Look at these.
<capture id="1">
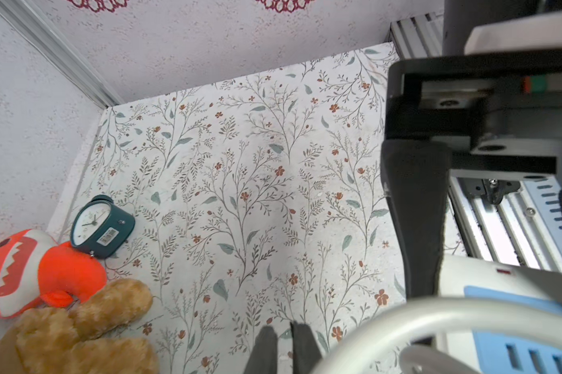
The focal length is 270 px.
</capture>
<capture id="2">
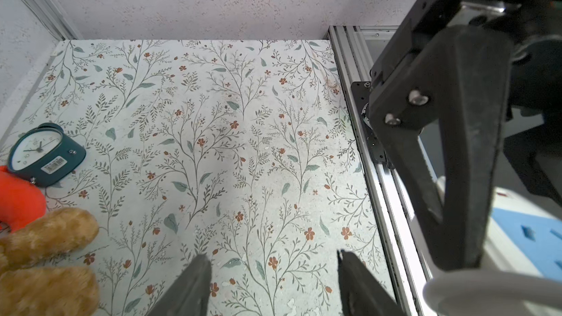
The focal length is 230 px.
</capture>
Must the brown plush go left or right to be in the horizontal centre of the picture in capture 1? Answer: right
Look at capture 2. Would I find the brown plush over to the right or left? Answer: left
